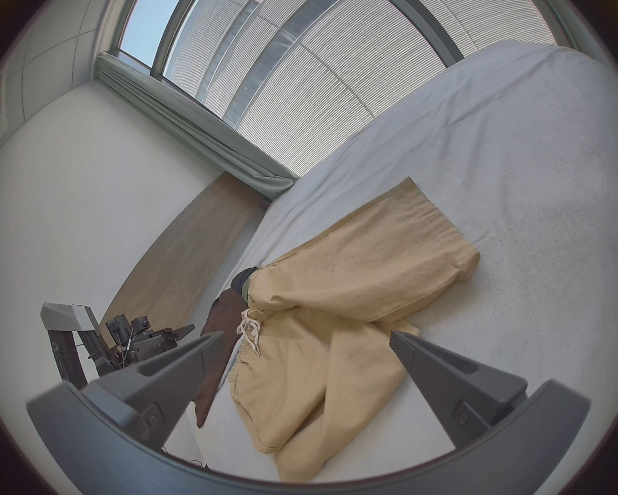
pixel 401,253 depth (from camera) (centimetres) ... 20.4
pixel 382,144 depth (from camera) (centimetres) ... 49.4
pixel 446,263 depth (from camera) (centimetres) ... 14.1
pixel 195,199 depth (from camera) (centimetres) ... 104.4
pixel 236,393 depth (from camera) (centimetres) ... 26.9
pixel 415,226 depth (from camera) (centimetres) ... 21.5
